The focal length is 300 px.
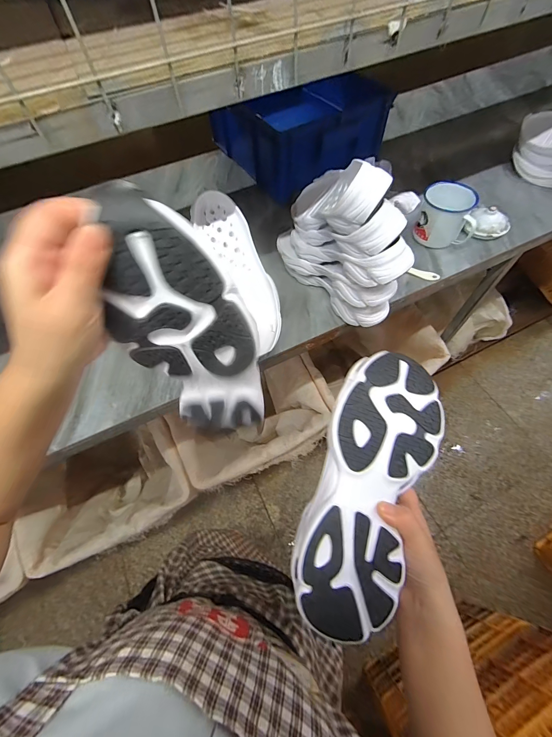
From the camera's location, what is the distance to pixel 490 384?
60.48 inches

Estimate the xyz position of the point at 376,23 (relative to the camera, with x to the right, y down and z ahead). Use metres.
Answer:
(0.111, -0.381, 0.331)

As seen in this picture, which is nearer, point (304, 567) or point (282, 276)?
point (304, 567)

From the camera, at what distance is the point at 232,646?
247 mm

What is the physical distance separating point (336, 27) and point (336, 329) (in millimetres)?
414

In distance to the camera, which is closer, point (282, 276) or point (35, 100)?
point (35, 100)

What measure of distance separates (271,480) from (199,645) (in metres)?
1.155

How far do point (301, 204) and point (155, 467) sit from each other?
3.463 feet

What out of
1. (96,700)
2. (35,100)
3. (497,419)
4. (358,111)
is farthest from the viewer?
(497,419)

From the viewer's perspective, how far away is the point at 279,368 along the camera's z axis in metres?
1.044

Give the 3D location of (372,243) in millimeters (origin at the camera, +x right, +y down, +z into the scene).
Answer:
(143, -186, 445)

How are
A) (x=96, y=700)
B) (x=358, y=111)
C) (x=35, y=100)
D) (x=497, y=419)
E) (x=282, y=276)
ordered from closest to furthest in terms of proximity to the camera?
(x=96, y=700) → (x=35, y=100) → (x=282, y=276) → (x=358, y=111) → (x=497, y=419)

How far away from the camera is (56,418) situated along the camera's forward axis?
261 mm

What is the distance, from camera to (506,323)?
1.285 meters

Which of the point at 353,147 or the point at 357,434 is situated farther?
the point at 353,147

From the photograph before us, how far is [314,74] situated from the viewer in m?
0.344

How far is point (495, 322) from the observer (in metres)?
1.318

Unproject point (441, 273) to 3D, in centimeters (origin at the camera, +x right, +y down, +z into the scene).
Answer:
(36.0, -20.6, 65.2)

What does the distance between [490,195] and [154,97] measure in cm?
86.0

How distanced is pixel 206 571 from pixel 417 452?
378 millimetres

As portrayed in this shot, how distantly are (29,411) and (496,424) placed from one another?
1.763 m

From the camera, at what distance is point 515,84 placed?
1.088 meters

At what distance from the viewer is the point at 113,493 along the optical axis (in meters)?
1.104
